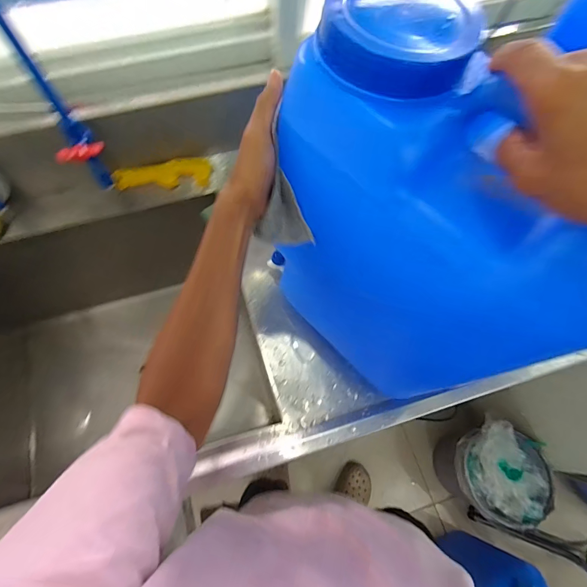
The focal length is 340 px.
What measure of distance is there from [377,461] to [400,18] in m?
1.38

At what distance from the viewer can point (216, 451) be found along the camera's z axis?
20.18 inches

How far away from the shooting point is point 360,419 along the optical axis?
53.7 centimetres

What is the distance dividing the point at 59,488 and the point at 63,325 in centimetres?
82.4

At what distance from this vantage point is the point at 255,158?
0.32m

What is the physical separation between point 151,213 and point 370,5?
846mm

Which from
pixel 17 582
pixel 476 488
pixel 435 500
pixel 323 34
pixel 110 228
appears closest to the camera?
pixel 17 582

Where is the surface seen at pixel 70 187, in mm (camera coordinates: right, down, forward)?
(-451, -213, 653)

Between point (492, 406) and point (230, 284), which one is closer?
point (230, 284)

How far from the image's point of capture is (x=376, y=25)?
0.802 feet

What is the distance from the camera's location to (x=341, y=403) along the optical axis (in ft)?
1.81

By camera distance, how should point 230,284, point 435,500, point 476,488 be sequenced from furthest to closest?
point 435,500 → point 476,488 → point 230,284

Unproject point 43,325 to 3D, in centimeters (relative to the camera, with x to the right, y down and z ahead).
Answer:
(-69.2, 8.8, 90.3)

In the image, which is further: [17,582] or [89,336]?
[89,336]

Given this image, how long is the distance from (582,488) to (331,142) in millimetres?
1735

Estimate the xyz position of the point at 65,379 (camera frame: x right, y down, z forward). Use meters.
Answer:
(-0.653, 0.245, 0.941)

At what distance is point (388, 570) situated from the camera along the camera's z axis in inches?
13.01

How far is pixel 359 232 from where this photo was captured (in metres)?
0.34

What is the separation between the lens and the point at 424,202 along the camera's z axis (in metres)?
0.28

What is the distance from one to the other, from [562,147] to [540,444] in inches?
47.82

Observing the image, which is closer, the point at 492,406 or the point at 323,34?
the point at 323,34

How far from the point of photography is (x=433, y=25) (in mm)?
247

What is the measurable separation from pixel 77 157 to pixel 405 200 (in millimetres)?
517
